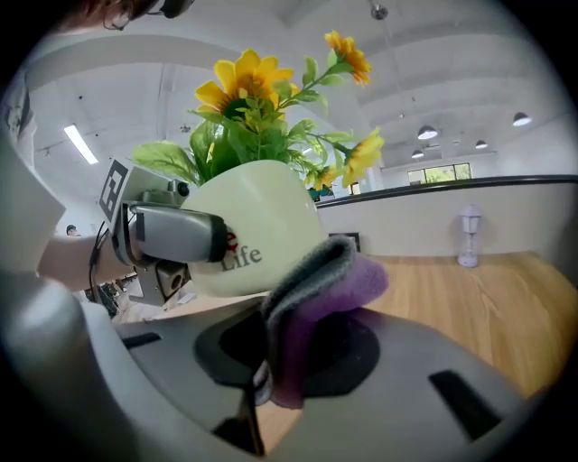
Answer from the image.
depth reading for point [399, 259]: 425 mm.
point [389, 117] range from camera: 2897 mm.
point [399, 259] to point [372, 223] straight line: 176 mm.
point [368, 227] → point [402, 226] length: 133 mm.
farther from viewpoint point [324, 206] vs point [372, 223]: Point [324, 206].
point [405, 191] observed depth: 389 mm.
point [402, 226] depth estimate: 417 mm.
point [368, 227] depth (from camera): 508 mm.
